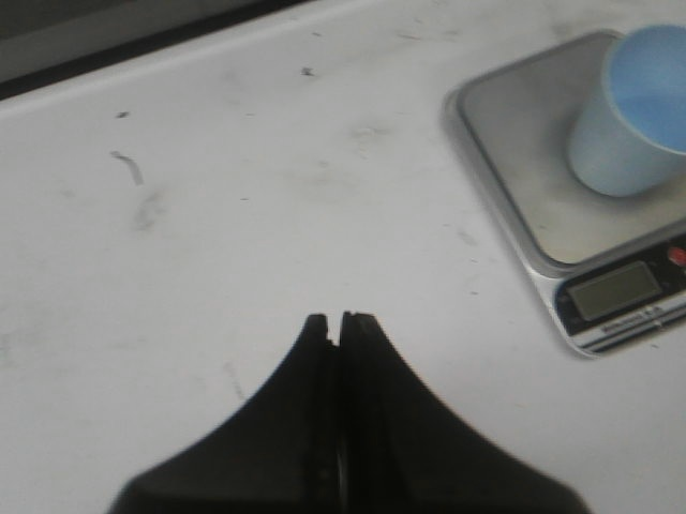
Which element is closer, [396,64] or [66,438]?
[66,438]

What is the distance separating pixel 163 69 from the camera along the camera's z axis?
0.42 meters

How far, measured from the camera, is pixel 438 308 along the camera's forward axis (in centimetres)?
35.3

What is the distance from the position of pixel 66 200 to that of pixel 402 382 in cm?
36.8

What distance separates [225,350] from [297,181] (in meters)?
0.13

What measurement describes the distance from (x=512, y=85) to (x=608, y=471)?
10.00 inches

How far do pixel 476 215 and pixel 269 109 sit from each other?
176 mm

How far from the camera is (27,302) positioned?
36.2cm

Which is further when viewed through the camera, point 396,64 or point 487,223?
point 396,64

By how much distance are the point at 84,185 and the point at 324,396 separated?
0.36m

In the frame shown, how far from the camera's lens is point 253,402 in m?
0.08

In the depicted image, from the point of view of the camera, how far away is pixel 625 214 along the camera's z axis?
1.099ft

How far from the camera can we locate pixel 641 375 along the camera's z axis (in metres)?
0.34

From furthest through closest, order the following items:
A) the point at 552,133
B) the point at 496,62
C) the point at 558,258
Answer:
the point at 496,62, the point at 552,133, the point at 558,258

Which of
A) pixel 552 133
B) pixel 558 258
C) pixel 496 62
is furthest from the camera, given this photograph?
pixel 496 62

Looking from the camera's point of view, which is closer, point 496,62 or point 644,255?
point 644,255

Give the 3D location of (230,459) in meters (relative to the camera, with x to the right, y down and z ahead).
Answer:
(-0.013, 0.027, 0.063)

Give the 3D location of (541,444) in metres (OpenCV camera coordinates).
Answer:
(0.121, 0.130, 0.325)

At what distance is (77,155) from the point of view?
1.304 feet

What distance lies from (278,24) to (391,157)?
0.494ft

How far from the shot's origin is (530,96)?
36.2 centimetres

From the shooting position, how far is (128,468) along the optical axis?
326mm

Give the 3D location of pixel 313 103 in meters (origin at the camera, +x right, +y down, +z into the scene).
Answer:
(-0.024, -0.101, 0.408)
